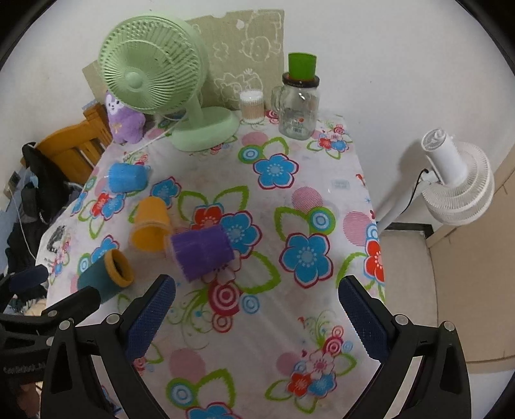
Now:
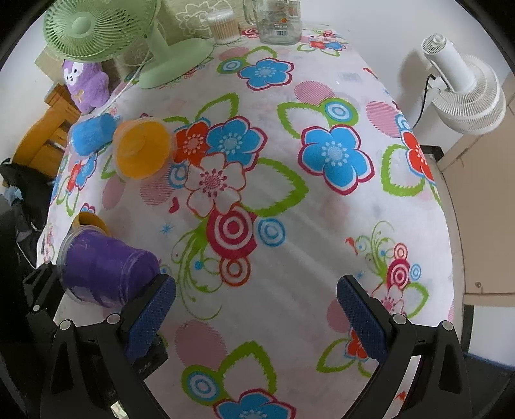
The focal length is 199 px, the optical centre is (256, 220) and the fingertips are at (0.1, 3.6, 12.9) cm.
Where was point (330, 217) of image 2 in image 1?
[292, 301]
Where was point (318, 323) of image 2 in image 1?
[270, 366]
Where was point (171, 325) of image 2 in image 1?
[169, 347]
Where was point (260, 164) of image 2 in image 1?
[253, 256]
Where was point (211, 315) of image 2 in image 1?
[200, 347]
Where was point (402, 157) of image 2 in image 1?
[360, 262]
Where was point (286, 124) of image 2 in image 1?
[278, 227]
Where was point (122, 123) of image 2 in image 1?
[153, 178]
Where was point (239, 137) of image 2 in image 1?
[243, 230]
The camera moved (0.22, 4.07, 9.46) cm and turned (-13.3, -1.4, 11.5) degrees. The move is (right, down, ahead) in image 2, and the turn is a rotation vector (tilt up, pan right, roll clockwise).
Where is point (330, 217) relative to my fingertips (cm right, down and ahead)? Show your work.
Same point in image 1: (292, 301)
Lens distortion: too large to triangulate
Estimated depth: about 17.1 cm
Right of the camera: about 6.8 cm
Down from the camera: about -0.3 cm
Offset = (right, down, depth) - fingertips = (6.8, -0.3, 17.1) - (0.1, 3.6, 12.9) = (6.7, -3.9, 4.2) cm
If I closed now, would that point be between the fingertips? no
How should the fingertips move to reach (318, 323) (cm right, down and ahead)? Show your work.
Same point in image 1: (270, 366)
Lens distortion: too large to triangulate
Estimated depth: about 15.0 cm
Right of the camera: about 5.4 cm
Down from the camera: about 8.9 cm
Offset = (right, down, depth) - fingertips = (5.4, 8.9, 15.0) - (0.1, 3.6, 12.9) = (5.3, 5.3, 2.1) cm
If I closed now, would that point be between the fingertips? no
